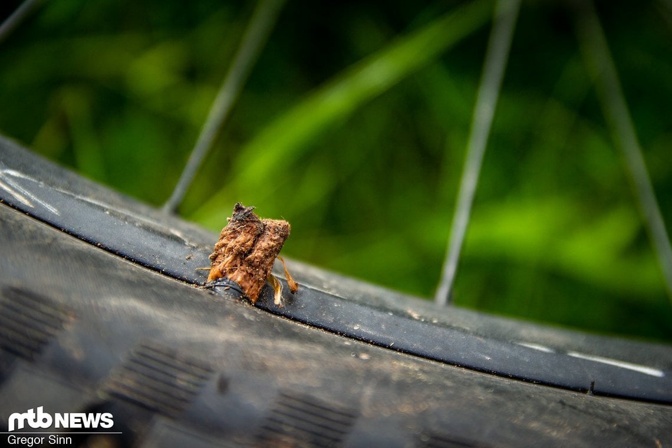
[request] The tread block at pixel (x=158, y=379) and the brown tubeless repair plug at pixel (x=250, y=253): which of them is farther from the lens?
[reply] Looks like the brown tubeless repair plug.
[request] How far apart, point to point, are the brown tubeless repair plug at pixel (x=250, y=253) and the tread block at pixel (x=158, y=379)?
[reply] Best guess: 1.4 in.
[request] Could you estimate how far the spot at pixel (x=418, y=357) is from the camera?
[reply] Maybe 6.9 in.
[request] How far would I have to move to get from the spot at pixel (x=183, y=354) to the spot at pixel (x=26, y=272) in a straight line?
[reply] About 1.3 in, straight-line.
